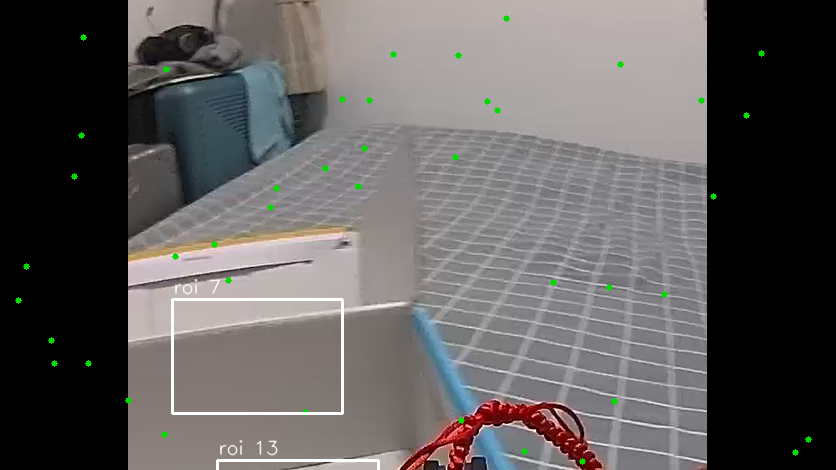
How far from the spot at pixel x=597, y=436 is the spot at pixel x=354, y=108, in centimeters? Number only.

120.1

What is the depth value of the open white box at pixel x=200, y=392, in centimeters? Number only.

29.0

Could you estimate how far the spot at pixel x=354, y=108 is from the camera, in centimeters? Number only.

141.3

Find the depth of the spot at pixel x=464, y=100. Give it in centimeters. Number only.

130.1

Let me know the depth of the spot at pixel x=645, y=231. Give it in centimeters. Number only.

85.4

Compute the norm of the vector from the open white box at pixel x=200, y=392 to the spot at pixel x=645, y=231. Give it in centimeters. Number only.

77.9

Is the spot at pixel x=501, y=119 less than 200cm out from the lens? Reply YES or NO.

YES

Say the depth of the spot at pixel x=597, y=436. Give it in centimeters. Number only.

36.8

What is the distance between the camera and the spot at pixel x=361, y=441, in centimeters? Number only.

33.7

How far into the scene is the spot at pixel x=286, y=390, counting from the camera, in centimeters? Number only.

30.6

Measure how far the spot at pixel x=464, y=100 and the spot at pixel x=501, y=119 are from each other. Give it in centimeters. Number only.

10.7

